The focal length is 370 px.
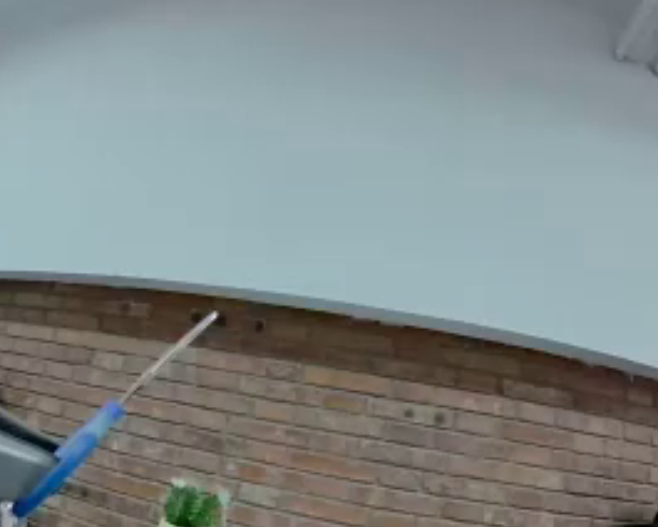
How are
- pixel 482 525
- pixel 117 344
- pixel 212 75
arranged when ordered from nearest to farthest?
pixel 482 525 < pixel 117 344 < pixel 212 75

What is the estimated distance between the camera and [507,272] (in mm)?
997

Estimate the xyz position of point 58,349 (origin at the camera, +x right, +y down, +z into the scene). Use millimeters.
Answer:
(-912, 240, 1052)

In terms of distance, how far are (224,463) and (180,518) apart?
21.8 centimetres

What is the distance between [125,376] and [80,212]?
544 mm

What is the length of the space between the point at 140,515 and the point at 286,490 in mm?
450

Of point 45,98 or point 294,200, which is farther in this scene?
point 45,98

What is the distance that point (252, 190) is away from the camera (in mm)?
1057

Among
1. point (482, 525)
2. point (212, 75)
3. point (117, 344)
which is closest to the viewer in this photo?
point (482, 525)

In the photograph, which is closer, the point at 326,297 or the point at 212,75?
the point at 326,297

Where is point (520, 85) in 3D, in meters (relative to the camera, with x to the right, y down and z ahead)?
(0.674, -0.655, 1.317)

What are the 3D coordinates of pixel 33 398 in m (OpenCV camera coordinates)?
(-0.994, 0.397, 0.970)

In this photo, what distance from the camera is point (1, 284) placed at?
1177 millimetres

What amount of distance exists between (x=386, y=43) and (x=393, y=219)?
645mm

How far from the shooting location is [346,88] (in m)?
1.170

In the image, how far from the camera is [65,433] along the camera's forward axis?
91.9 centimetres

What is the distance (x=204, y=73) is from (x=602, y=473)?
67.97 inches

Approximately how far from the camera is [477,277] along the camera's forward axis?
0.987 meters

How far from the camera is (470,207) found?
107.2 cm

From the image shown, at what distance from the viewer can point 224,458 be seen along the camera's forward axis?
0.900m

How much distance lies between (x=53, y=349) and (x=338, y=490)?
1.052m

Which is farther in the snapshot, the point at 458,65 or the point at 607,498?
the point at 458,65

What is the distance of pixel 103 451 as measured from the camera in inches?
35.33
